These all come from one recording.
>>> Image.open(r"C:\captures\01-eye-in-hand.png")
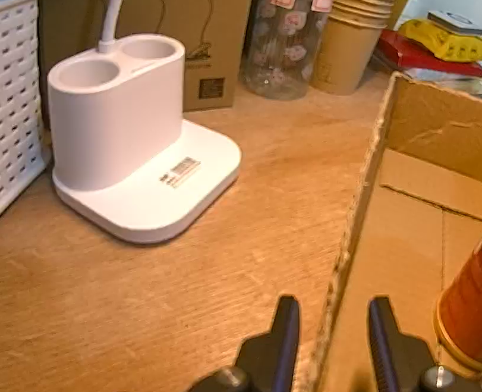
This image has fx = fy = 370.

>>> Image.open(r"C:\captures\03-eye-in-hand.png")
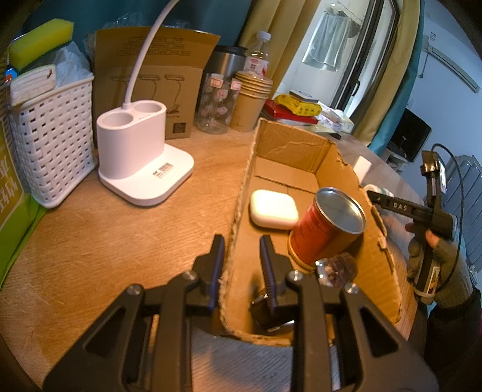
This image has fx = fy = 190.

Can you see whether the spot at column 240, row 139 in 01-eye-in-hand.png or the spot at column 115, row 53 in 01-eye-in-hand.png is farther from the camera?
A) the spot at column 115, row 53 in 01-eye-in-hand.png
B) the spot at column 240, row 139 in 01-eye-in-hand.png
B)
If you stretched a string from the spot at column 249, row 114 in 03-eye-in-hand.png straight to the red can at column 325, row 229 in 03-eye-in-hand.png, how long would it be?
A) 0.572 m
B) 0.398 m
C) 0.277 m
C)
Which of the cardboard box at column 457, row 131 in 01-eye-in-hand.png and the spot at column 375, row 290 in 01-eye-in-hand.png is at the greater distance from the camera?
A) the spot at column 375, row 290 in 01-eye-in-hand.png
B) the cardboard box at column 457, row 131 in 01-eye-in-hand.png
B)
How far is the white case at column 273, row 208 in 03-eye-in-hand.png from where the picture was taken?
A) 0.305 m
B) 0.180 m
B)
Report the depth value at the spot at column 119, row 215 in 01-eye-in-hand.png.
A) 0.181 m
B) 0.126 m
A)
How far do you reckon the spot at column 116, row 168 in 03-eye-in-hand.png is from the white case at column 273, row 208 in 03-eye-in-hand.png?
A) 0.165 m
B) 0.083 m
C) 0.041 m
A)
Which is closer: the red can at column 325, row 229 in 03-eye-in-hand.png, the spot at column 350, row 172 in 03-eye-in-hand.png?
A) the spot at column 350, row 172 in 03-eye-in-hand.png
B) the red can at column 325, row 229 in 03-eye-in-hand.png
B)
